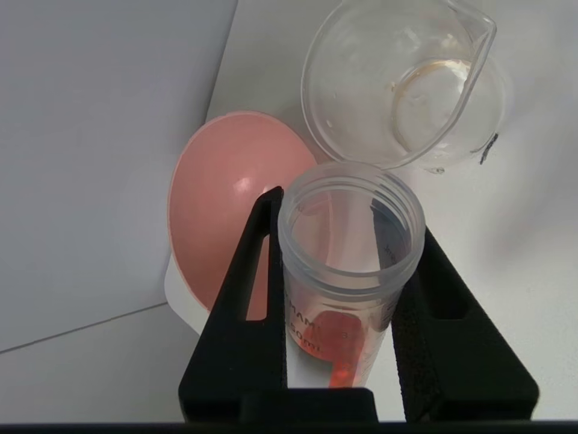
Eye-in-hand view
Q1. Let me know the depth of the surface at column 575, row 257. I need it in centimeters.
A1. It's about 21.9cm away.

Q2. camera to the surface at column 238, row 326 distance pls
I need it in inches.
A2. That's 3.0in.

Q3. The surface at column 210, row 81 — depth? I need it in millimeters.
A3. Looks like 367mm.

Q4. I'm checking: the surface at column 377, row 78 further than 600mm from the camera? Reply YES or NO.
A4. NO

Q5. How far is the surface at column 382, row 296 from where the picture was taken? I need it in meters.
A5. Approximately 0.086m.

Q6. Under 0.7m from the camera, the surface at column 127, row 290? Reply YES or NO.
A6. YES

